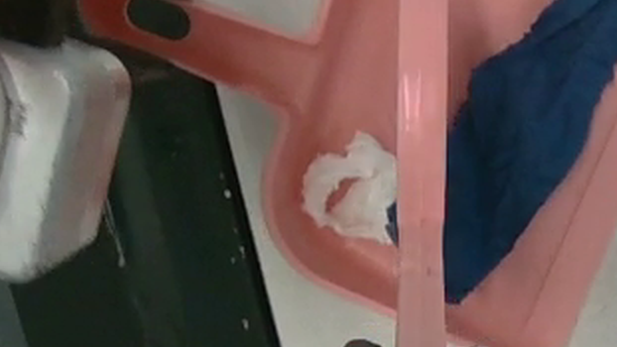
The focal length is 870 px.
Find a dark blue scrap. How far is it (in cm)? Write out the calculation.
Location: (532, 125)
Edge pixels: (496, 54), (592, 120)
Apparent span = sqrt((592 - 496)**2 + (120 - 54)**2) = 116 px
Physical span ~ 4.2 cm
Distance = focal length * physical span / apparent span = 870 * 4.2 / 116 = 31.5 cm
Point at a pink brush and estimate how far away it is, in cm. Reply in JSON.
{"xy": [417, 183], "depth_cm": 16.2}
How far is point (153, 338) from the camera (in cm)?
39.7
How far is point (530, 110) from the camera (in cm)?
30.5
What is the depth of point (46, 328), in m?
0.415
